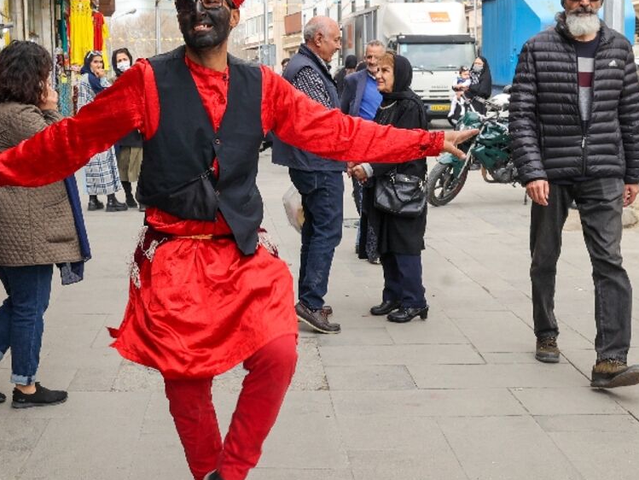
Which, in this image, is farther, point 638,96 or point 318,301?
point 318,301

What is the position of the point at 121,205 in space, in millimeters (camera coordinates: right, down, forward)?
(-2330, -406, 12591)

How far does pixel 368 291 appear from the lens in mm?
7824

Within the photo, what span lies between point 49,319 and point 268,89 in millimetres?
3866

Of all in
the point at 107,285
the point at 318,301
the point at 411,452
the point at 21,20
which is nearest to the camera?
the point at 411,452

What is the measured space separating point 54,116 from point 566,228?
7.10m

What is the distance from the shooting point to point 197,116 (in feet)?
10.9

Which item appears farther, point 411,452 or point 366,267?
point 366,267

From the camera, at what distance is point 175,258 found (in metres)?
3.38

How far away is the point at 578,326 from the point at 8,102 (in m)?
3.69

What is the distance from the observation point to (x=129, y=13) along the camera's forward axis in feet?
157

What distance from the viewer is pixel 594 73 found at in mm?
5346

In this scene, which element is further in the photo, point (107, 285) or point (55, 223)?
point (107, 285)

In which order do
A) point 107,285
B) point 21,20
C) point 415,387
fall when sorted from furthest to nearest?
point 21,20 > point 107,285 > point 415,387

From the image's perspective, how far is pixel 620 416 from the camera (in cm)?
493

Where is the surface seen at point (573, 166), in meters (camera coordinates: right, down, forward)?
(1.24, -0.36, 5.36)

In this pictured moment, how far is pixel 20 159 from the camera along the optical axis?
11.6 feet

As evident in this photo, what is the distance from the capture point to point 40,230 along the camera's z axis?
187 inches

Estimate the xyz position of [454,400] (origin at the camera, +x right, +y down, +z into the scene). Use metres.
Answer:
(0.63, 0.75, 5.12)

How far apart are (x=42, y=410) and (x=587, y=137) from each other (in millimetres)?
2916

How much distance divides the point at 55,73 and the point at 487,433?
54.9ft

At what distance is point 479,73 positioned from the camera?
23050 mm

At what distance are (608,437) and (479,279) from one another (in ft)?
12.2
